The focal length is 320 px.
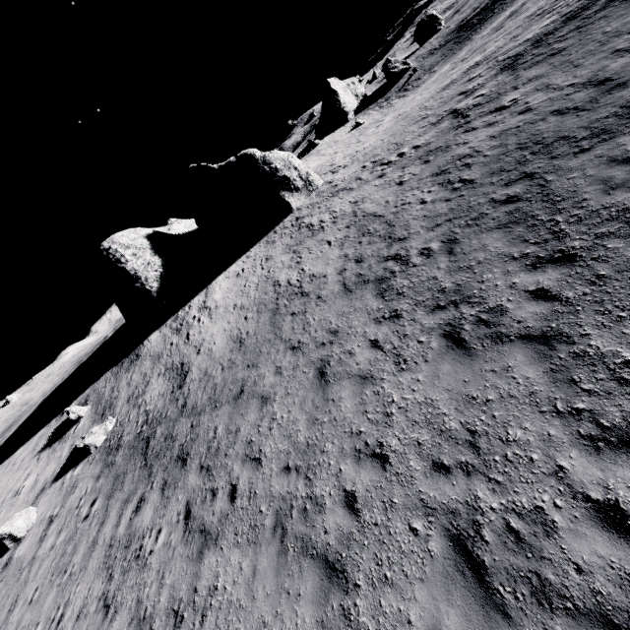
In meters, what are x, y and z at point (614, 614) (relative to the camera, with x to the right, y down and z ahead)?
(3.28, 3.28, 3.44)

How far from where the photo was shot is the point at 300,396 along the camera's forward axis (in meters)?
9.81

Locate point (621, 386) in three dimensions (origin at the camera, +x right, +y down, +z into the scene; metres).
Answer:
(4.57, 1.06, 4.70)

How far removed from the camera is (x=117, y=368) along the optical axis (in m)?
23.1

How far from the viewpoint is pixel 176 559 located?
8.52 m

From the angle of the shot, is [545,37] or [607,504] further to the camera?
[545,37]

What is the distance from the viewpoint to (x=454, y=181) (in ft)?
40.4

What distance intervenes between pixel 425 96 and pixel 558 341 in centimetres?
2891

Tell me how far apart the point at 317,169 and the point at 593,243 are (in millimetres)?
31888

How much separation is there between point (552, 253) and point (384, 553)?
7067 millimetres

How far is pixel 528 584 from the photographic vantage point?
4027mm

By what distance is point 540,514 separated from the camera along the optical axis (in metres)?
4.38

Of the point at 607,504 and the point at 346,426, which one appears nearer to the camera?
the point at 607,504

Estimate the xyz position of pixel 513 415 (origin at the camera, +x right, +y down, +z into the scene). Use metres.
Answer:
(3.43, 1.74, 5.44)

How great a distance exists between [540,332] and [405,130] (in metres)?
20.9

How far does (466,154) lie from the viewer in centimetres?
1317

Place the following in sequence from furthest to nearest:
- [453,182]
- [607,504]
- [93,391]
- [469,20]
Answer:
[469,20] > [93,391] > [453,182] > [607,504]

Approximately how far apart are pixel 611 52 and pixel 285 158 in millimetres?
19294

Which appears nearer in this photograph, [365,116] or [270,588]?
[270,588]

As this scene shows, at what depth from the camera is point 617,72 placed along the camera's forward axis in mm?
9734

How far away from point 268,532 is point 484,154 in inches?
566

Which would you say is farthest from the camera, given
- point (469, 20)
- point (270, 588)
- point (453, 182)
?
point (469, 20)

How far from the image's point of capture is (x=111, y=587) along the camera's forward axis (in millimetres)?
9414
